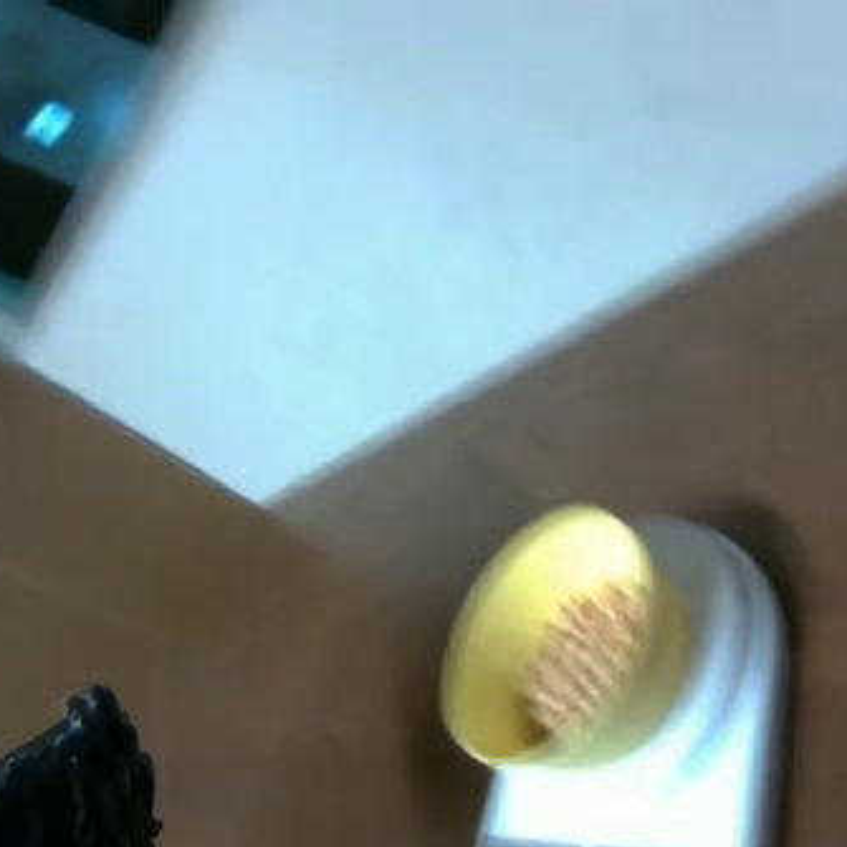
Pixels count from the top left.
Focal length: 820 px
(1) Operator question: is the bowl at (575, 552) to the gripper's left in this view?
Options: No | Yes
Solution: No
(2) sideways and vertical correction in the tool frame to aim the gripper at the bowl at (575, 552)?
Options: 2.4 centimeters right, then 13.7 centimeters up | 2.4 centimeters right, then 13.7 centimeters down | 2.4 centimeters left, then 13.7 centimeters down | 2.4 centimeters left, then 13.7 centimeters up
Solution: 2.4 centimeters right, then 13.7 centimeters down
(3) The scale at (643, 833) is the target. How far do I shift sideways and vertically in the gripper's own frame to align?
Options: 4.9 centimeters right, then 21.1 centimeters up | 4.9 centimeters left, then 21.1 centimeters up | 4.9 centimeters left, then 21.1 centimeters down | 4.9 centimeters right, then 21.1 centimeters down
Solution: 4.9 centimeters right, then 21.1 centimeters down
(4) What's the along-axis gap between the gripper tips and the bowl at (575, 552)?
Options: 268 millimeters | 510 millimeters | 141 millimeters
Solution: 268 millimeters
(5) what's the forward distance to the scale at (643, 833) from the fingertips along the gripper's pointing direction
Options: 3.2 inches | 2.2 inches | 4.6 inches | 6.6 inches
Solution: 6.6 inches
